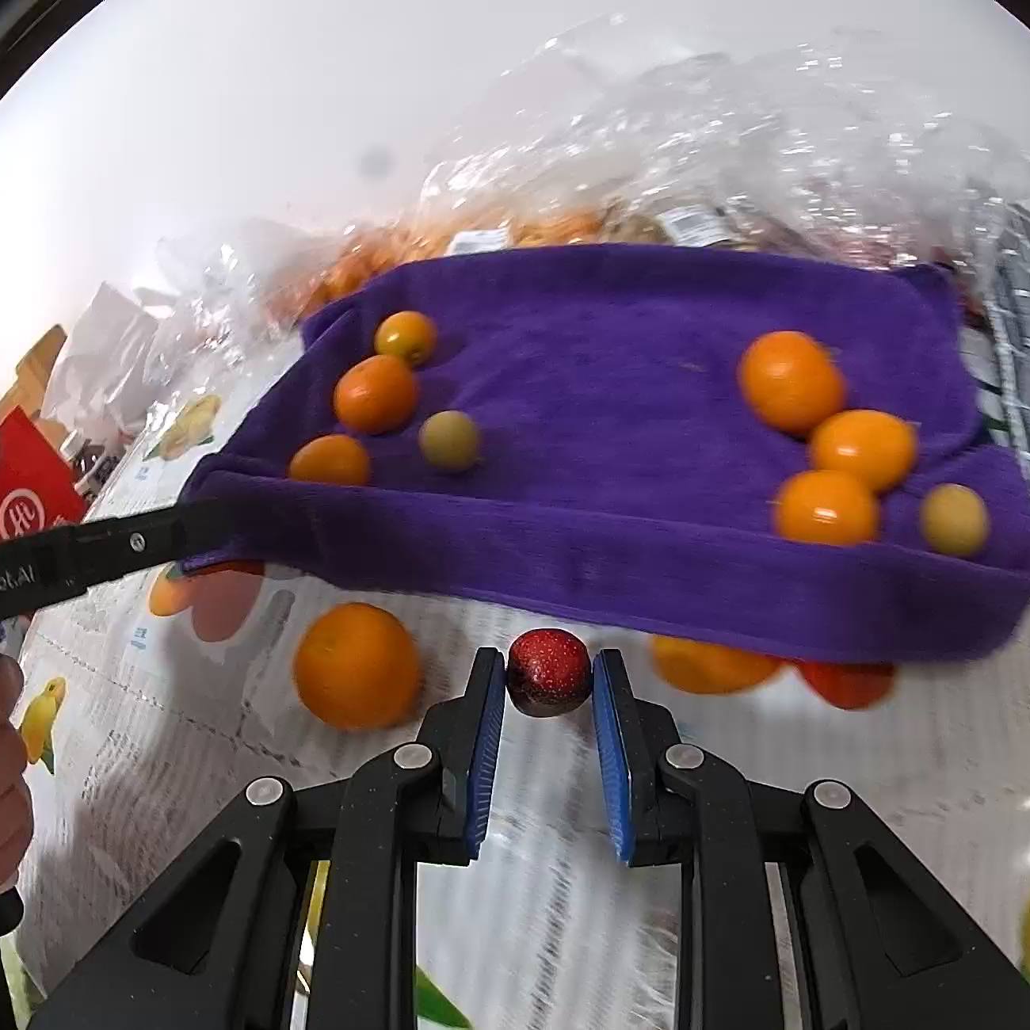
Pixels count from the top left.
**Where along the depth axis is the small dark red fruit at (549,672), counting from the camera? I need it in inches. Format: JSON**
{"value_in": 4.5}

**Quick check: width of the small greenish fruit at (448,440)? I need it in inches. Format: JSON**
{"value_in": 1.0}

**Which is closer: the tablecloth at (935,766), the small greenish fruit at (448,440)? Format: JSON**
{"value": "tablecloth"}

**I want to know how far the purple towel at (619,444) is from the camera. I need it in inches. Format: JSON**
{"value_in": 7.5}

